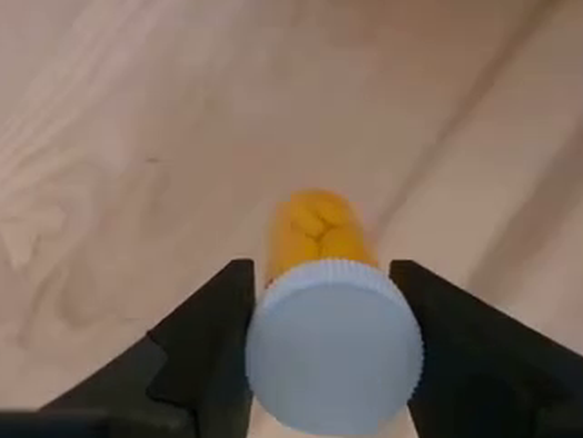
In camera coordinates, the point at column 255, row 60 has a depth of 22.1 cm.
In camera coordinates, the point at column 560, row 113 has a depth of 24.2 cm.
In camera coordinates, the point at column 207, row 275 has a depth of 23.3 cm.
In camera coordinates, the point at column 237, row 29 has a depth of 21.8 cm.
